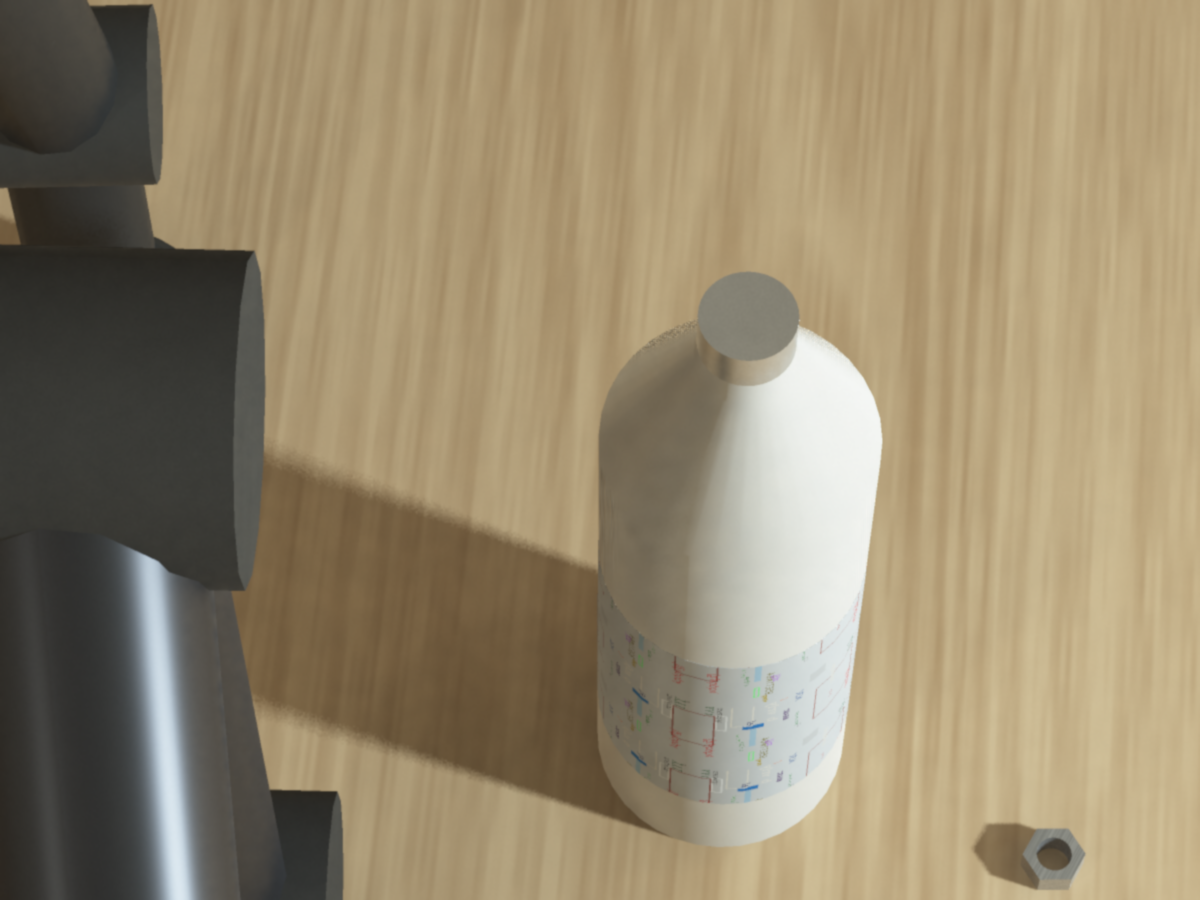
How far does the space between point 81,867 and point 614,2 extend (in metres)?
0.760

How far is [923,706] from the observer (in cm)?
155.8

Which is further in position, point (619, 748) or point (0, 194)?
point (0, 194)

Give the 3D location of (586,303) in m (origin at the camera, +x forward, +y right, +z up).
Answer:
(1.632, -0.005, 0.055)

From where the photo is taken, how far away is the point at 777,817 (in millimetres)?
1520

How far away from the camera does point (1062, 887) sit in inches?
59.99

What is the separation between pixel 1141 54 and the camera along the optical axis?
1.683 metres

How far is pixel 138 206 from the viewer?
1.504 m

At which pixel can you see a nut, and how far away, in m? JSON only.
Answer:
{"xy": [1057, 842], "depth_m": 1.527}

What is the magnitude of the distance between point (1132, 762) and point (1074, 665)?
0.042m

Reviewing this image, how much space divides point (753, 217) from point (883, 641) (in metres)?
0.182

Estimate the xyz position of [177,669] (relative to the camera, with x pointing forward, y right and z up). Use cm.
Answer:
(100.3, -9.8, -5.1)

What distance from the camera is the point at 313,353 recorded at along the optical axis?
5.323 ft

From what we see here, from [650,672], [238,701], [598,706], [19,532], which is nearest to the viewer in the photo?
[19,532]

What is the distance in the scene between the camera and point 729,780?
1.479m

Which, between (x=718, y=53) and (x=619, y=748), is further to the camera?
(x=718, y=53)

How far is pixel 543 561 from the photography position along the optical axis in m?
1.584

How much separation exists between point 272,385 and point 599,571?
242mm
